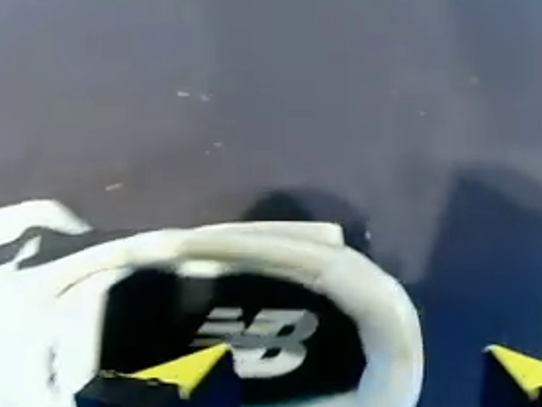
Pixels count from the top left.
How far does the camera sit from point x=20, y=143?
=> It's 20.8 centimetres away.
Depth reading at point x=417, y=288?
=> Estimated at 20.6 centimetres.
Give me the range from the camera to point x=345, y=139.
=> Maybe 21.4 centimetres.
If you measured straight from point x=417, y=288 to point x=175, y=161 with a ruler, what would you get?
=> About 14.4 centimetres apart.
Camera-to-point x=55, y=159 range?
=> Close to 20.8 centimetres.
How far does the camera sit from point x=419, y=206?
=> Its depth is about 21.1 centimetres.
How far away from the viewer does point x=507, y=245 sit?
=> Point x=507, y=245 sits about 21.0 centimetres away.
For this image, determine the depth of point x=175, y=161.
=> The camera is 21.0 centimetres from point x=175, y=161.
